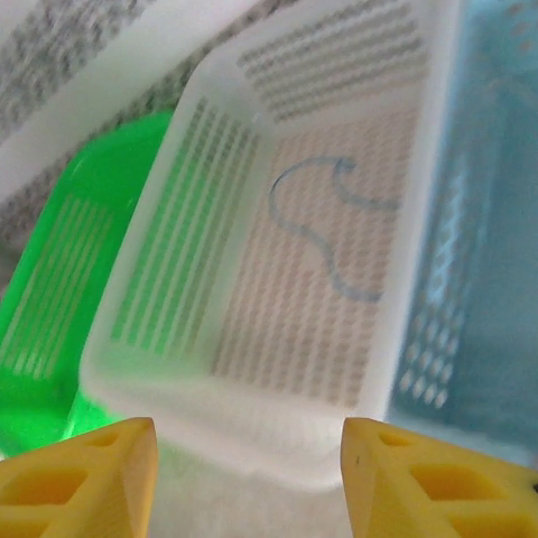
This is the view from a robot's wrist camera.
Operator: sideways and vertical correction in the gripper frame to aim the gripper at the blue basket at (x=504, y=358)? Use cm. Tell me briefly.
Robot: Go 15.1 cm to the right and 8.3 cm down.
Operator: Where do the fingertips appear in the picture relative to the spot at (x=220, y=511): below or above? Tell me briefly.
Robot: In the picture, the fingertips are above the spot at (x=220, y=511).
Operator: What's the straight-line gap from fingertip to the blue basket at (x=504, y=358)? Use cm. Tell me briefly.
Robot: The blue basket lies roughly 22.2 cm from the fingertips.
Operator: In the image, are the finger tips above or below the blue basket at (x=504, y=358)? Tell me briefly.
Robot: The finger tips appear below the blue basket at (x=504, y=358) in the image.
